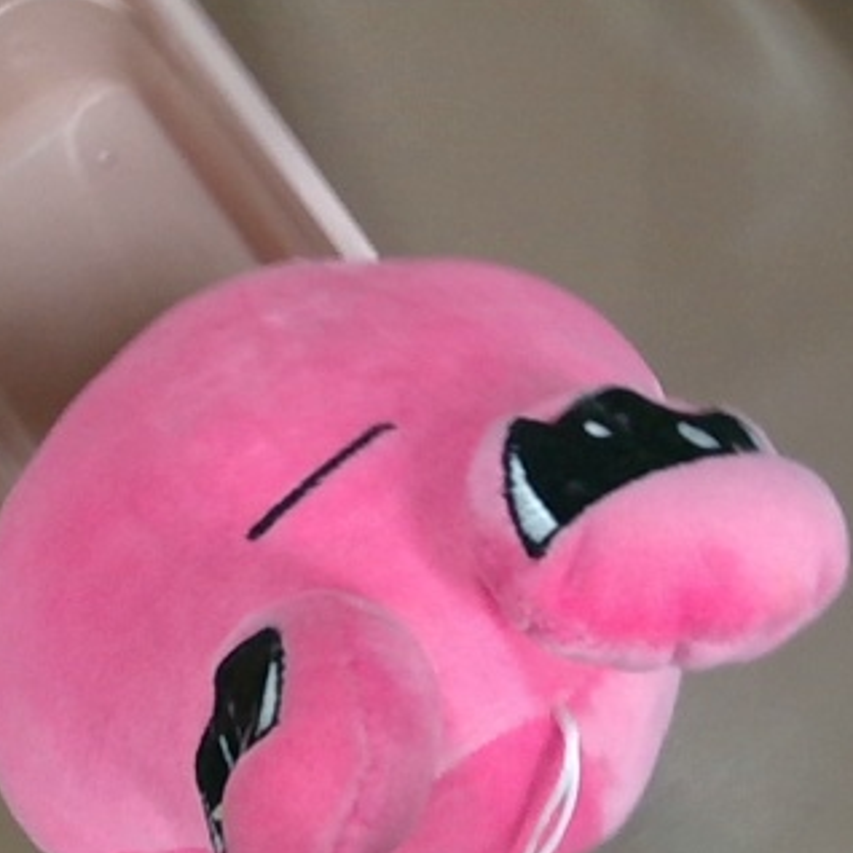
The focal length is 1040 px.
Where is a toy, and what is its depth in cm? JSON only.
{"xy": [358, 575], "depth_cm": 17.9}
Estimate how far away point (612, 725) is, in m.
0.175
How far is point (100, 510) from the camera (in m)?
0.201
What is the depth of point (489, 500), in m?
0.168
